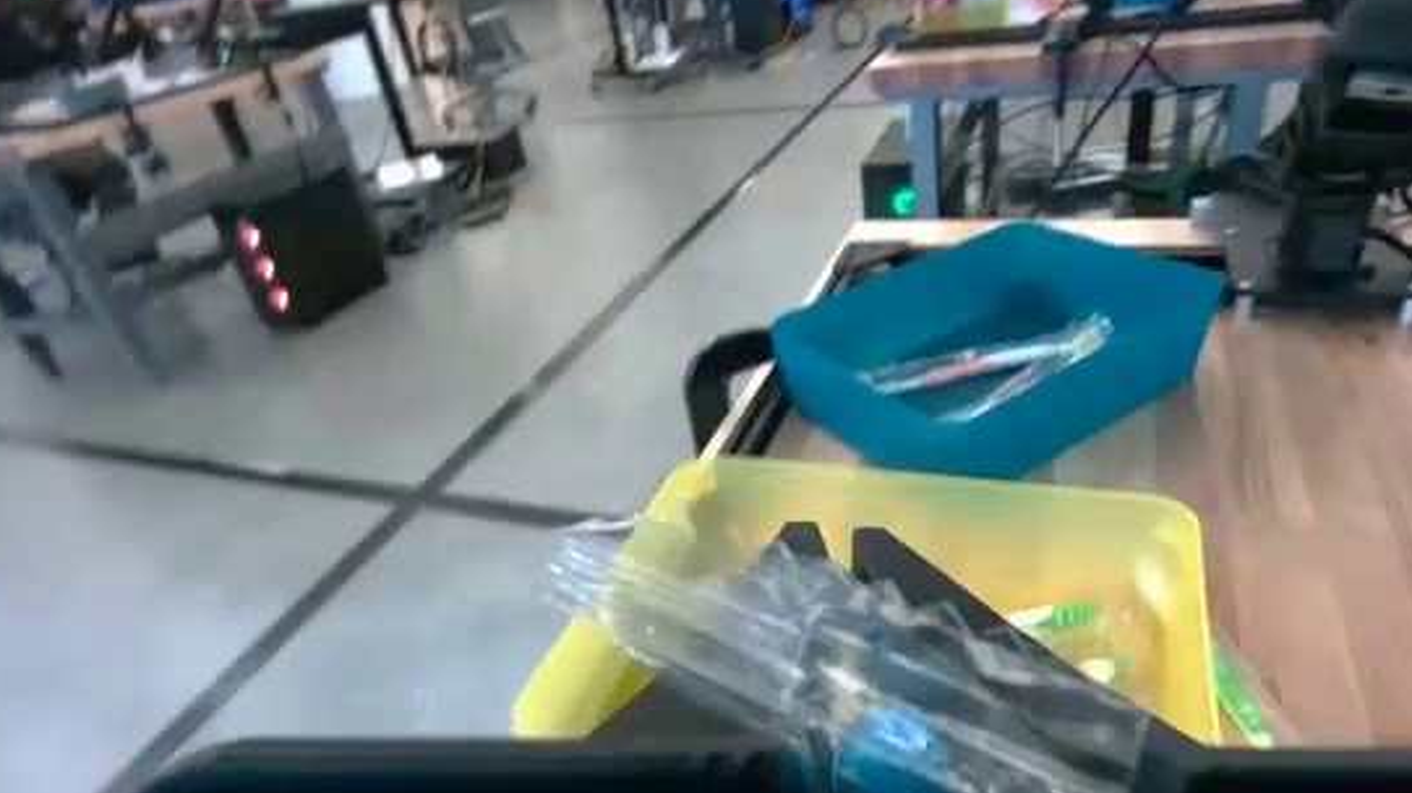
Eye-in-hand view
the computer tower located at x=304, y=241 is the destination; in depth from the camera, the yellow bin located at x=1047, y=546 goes farther
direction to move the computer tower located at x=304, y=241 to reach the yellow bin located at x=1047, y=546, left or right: right
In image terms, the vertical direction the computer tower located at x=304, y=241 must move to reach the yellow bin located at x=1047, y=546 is down.
